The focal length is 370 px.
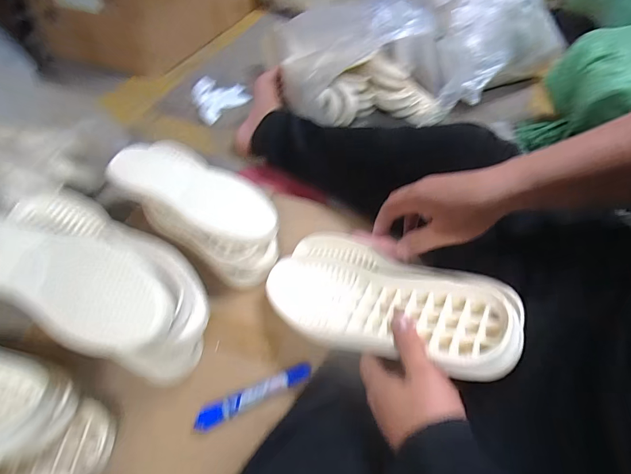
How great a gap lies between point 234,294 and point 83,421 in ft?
0.69

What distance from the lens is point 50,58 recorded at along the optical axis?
2.855 ft

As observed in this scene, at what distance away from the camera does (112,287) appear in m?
0.35

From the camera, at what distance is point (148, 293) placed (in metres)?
0.35

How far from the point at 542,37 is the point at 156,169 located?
0.91 meters

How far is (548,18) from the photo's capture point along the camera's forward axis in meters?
0.87

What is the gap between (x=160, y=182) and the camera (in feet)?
1.75

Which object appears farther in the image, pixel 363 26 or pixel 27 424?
pixel 363 26

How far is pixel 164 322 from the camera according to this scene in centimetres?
34.3

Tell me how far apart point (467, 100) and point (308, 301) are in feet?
2.06

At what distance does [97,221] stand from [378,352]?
1.200 feet

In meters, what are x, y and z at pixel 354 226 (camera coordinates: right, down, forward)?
(0.065, -0.017, 0.601)

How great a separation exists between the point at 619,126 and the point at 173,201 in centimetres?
50.3

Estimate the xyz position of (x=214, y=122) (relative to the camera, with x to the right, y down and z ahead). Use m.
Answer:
(-0.216, -0.246, 0.783)

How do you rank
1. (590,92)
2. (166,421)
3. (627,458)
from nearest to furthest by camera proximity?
(627,458), (166,421), (590,92)

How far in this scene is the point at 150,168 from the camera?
21.44 inches

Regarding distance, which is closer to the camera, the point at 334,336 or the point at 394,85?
the point at 334,336

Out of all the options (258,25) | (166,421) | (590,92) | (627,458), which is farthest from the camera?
(258,25)

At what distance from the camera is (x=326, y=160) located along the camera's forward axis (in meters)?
0.64

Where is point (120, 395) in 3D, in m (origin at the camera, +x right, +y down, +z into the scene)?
(-0.221, 0.179, 0.413)

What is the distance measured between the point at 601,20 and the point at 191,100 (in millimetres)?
1292

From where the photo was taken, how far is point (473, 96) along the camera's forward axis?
31.34 inches

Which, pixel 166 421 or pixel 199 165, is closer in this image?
pixel 166 421
